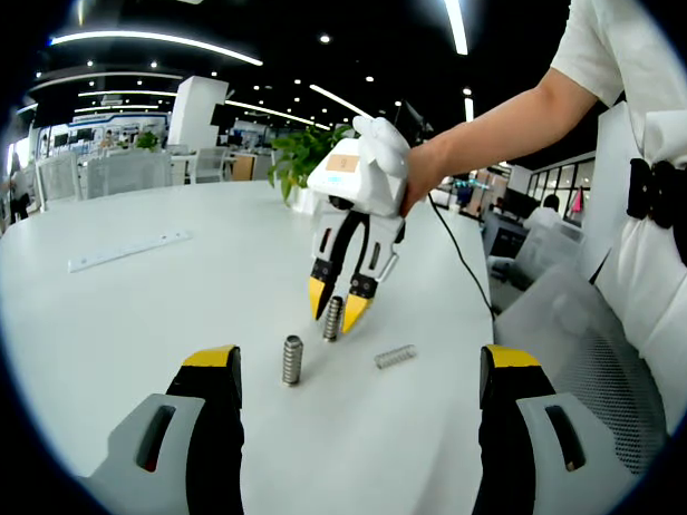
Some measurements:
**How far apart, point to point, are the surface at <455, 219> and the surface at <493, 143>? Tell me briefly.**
approx 1.27 meters

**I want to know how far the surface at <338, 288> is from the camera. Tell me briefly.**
Roughly 0.38 meters.

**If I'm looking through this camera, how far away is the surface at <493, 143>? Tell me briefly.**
About 0.21 meters from the camera.

